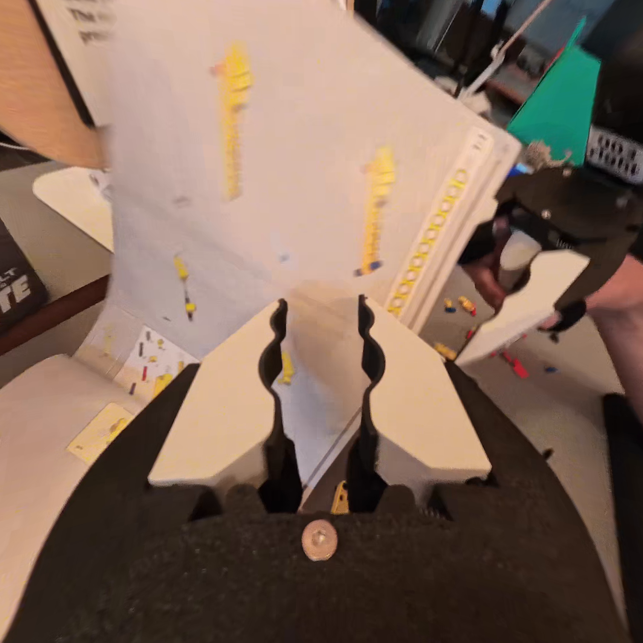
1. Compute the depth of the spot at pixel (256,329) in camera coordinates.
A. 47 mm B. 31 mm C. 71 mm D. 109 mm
D. 109 mm
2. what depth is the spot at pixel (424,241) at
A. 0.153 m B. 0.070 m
A. 0.153 m
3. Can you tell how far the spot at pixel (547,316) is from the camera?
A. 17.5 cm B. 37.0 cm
A. 17.5 cm
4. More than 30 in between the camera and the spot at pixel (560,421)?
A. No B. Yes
A. No
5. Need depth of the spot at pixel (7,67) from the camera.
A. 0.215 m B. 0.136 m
B. 0.136 m
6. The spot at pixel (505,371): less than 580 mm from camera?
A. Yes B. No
A. Yes
